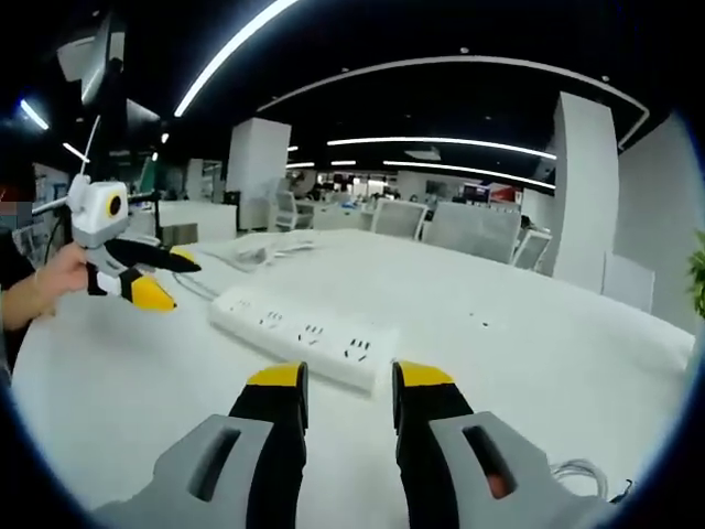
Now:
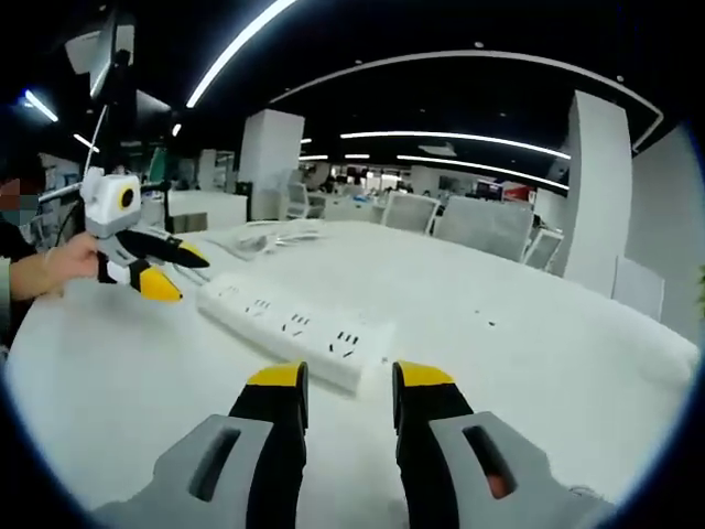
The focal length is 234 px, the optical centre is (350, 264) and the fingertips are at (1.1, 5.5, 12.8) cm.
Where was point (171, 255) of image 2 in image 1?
[162, 261]
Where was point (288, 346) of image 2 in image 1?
[303, 354]
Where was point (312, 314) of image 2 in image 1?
[324, 323]
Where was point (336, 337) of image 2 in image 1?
[349, 344]
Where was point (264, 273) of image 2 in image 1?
[266, 285]
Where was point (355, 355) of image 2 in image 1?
[368, 359]
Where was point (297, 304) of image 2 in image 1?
[305, 314]
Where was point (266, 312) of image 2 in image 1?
[280, 324]
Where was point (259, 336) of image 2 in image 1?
[275, 347]
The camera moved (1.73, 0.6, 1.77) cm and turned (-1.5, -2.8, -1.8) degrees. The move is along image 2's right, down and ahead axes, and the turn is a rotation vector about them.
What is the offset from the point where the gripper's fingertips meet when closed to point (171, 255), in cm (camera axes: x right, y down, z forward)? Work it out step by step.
Match in image 1: (162, 261)
Lens distortion: too large to triangulate
Depth ≈ 22.6 cm
Right of the camera ≈ -22.2 cm
Down from the camera ≈ -1.2 cm
Offset = (right, down, depth) − fingertips = (-22.2, -1.2, 22.6) − (1.1, 5.5, 12.8) = (-23.3, -6.7, 9.8) cm
Between the fingers? no
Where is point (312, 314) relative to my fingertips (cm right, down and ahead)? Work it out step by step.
Match in image 1: (324, 323)
Lens distortion: small
Corrected for the turn = (324, 323) rotated by (1.5, 2.8, 1.8) degrees = (334, 316)
Parallax in x = 334 − 312 = 22 px
Pixels from centre = 334 − 350 = -16 px
Depth = (focal length × move right − pixels from centre × move ahead) ÷ parallax = (234 × 1.73 − (-16) × 1.77) ÷ 22 = (404.82 − (-28.32)) ÷ 22 = 433.14 ÷ 22 = 19.7 cm
Right of the camera = (x − centre x) × depth ÷ focal length = (312 − 350) × 19.7 ÷ 234 = -3.2 cm
Down from the camera = (y − centre y) × depth ÷ focal length = (314 − 264) × 19.7 ÷ 234 = 4.2 cm
Offset = (right, down, depth) − fingertips = (-3.2, 4.2, 19.7) − (1.1, 5.5, 12.8) = (-4.3, -1.3, 6.9) cm
Between the fingers? no
